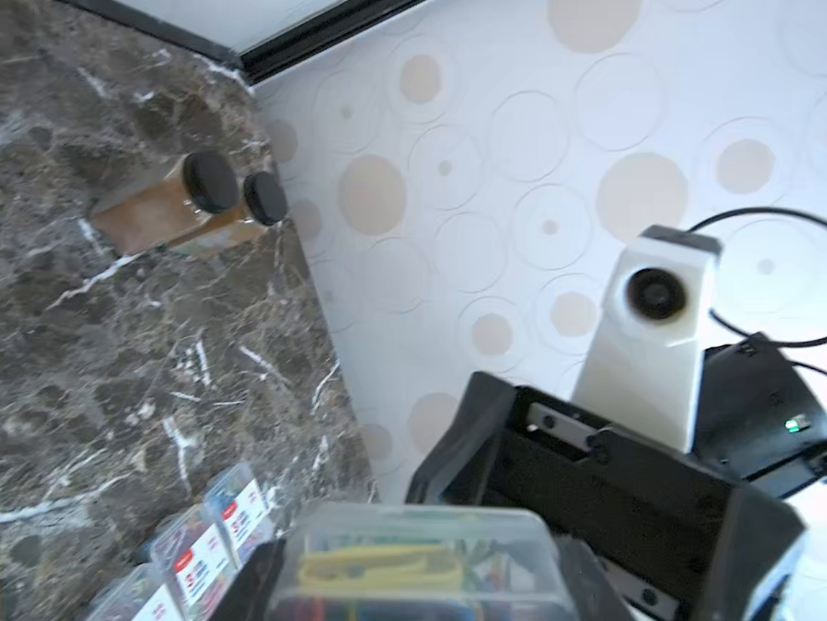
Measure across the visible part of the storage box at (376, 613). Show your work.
Real span ≈ 4.5 cm
Edge pixels: (267, 613), (575, 613)
Span in pixels = 575 − 267 = 308 px
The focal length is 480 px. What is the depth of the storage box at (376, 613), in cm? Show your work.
Distance = focal length × real span ÷ span in pixels = 480 × 4.5 ÷ 308 = 7.0 cm
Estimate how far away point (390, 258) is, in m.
0.695
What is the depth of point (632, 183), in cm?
59.4
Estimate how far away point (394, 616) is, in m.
0.070
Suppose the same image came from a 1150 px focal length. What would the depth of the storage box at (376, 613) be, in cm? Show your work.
Distance = focal length × real span ÷ span in pixels = 1150 × 4.5 ÷ 308 = 16.8 cm
